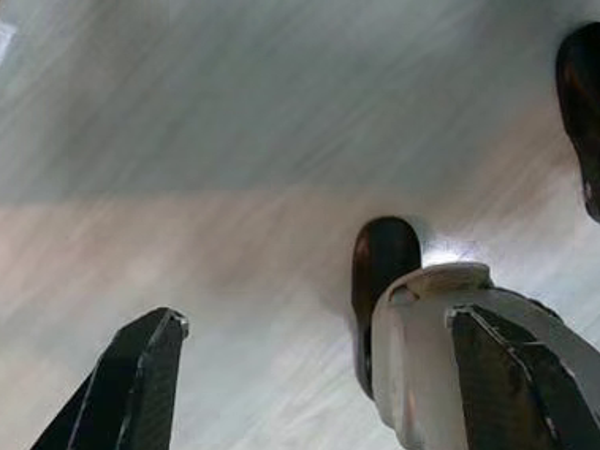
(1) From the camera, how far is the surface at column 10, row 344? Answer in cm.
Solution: ~66.1 cm
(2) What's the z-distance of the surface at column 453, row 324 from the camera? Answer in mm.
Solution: ~122 mm
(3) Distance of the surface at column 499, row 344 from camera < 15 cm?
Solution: yes
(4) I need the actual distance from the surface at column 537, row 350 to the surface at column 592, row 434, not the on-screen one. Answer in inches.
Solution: ~0.6 in
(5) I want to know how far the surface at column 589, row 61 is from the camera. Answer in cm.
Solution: ~60.4 cm
